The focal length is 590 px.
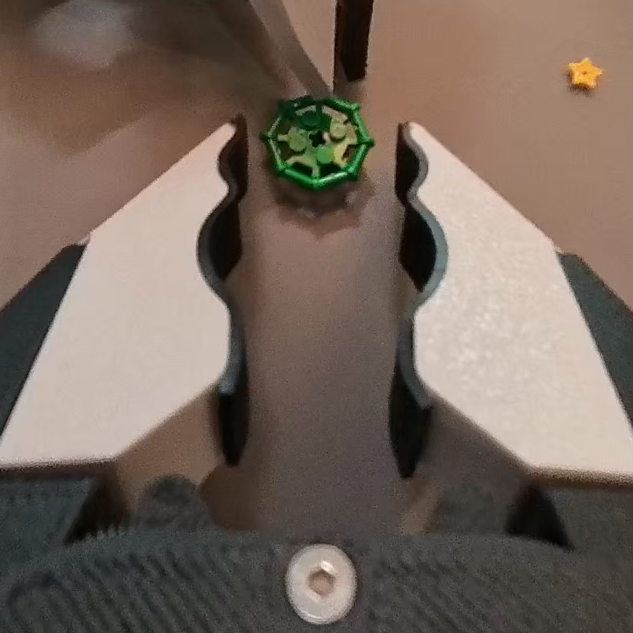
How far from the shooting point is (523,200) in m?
0.16

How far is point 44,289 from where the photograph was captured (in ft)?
0.28

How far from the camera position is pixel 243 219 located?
158 mm

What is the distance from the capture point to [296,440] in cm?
15.3

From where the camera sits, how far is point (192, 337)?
80 millimetres

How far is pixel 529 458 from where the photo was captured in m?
0.07

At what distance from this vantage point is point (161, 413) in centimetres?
7.2
